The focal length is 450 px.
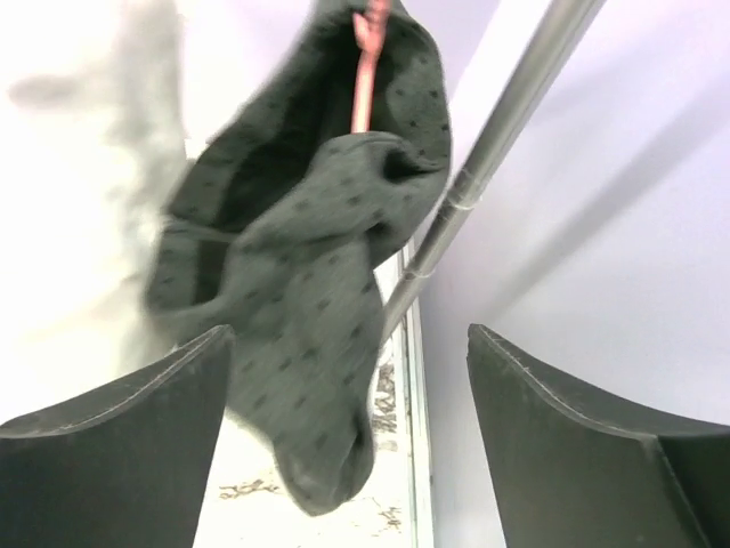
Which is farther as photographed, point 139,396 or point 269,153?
point 269,153

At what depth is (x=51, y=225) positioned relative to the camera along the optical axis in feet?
0.731

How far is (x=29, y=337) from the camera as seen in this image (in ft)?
0.800

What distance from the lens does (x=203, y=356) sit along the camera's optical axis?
120mm

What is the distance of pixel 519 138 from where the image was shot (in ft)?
1.547

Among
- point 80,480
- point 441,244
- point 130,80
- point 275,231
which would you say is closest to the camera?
point 80,480

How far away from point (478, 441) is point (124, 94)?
1.488 ft

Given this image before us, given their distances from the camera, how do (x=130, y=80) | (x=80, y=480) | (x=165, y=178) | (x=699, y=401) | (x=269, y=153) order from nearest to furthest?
(x=80, y=480) → (x=130, y=80) → (x=699, y=401) → (x=165, y=178) → (x=269, y=153)

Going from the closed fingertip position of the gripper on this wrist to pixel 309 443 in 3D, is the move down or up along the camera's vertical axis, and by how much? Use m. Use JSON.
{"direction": "down", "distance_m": 0.066}

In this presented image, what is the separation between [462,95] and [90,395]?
0.620 m

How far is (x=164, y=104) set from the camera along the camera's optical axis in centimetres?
25.2

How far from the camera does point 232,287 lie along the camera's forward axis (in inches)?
8.27

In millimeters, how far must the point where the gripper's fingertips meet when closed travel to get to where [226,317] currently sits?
92

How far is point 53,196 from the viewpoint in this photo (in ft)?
0.705

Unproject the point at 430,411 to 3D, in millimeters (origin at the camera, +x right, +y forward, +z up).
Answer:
(88, 627, -189)

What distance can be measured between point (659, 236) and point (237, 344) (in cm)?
26.8

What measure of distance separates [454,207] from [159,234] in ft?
0.660

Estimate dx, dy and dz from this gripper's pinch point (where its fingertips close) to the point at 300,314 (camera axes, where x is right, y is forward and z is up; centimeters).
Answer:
(-2.7, 7.0, 0.1)

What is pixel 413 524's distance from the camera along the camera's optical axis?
0.550 metres

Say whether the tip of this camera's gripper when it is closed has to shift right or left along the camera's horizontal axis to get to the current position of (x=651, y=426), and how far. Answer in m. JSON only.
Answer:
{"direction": "right", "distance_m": 0.047}

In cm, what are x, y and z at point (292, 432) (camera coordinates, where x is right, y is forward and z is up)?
(-3.9, 23.0, -8.0)

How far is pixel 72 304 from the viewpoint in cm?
25.4

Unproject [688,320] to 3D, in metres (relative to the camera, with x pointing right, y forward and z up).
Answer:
(0.188, 0.260, -0.026)

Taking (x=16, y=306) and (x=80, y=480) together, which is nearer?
(x=80, y=480)

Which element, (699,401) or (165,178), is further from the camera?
(165,178)

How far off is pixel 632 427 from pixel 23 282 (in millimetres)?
269

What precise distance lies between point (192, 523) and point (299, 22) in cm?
58.3
